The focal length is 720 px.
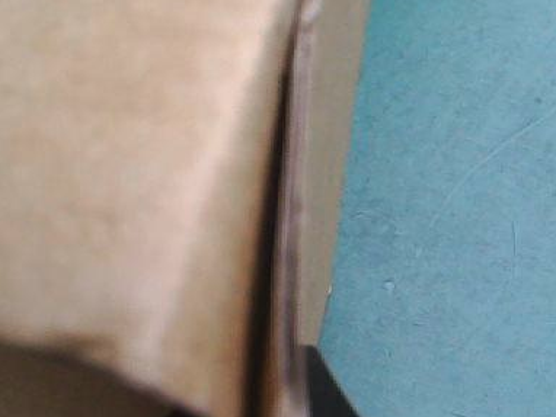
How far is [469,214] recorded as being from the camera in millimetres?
260

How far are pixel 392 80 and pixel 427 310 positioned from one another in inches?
3.55

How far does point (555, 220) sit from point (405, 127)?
62mm

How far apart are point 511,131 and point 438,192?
3.7 centimetres

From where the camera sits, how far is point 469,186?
26.3 centimetres

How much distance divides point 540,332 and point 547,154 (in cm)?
6.6

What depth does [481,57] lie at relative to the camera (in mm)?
282

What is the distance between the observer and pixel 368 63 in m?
0.282

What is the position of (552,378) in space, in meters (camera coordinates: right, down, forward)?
(0.089, 0.055, 0.239)

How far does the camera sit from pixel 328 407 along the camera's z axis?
9.7 centimetres

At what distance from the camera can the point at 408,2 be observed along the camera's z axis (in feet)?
0.957

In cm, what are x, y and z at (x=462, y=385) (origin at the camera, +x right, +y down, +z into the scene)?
(6.0, 5.8, 23.9)

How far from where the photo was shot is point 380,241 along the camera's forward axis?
0.257 m

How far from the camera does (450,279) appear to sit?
0.252m

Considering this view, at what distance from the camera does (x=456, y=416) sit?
0.236 meters

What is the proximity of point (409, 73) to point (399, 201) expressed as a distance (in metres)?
0.053

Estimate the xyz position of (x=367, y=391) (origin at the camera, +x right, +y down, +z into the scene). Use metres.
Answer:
(0.030, 0.061, 0.240)
